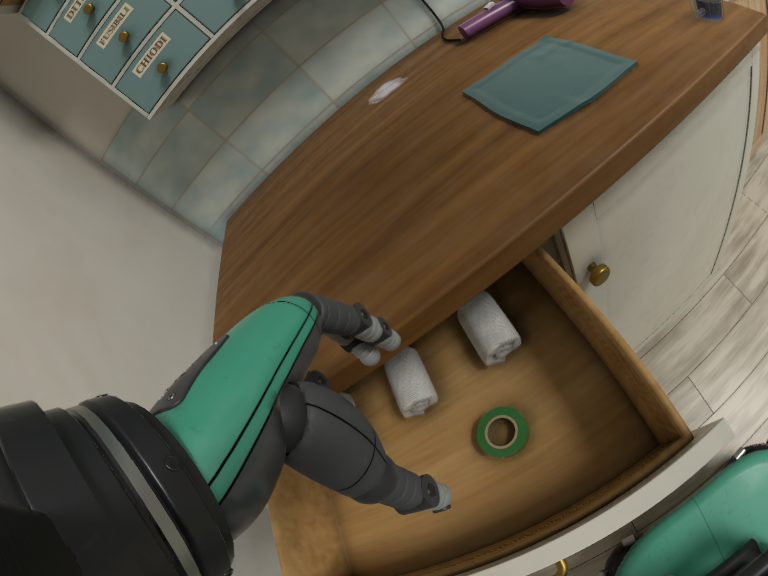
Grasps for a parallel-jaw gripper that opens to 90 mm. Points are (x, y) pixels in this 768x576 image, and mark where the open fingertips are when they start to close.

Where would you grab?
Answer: [[492, 464], [516, 400]]

